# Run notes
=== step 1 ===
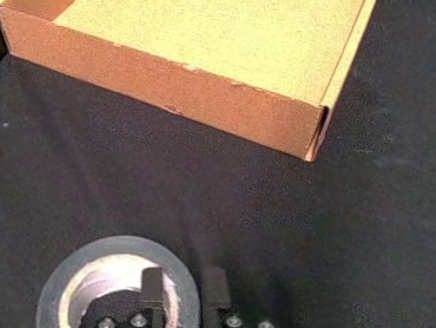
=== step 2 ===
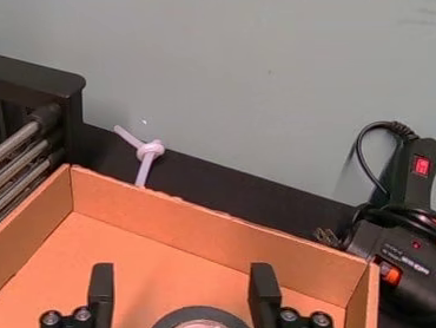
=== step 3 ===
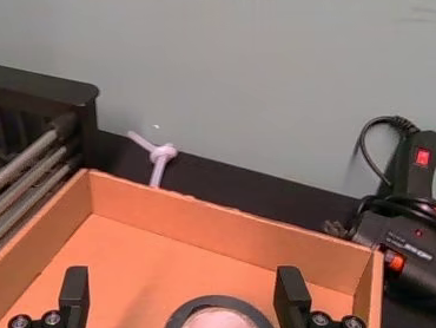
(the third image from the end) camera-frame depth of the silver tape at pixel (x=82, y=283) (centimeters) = 18.1
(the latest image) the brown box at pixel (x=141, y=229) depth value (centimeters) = 33.7
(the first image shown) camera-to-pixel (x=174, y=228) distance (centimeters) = 21.7
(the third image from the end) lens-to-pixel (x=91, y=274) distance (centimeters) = 18.2
